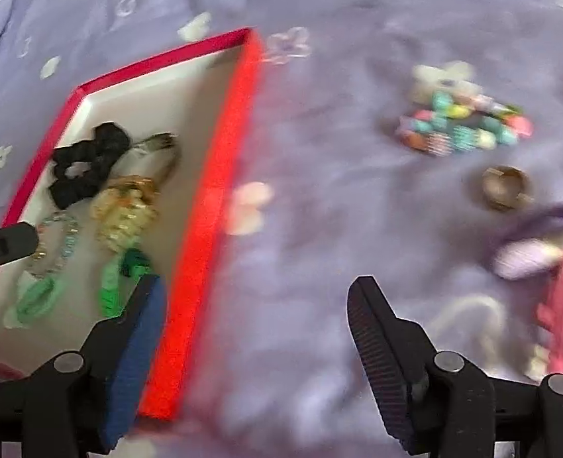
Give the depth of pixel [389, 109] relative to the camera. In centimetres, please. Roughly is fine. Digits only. 23
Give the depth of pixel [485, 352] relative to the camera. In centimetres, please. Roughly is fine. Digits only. 14
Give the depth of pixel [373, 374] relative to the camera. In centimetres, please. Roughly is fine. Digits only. 9
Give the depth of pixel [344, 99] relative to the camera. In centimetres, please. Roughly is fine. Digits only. 25
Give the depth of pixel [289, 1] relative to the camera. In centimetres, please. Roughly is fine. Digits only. 33
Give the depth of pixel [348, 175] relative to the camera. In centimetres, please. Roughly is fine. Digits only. 22
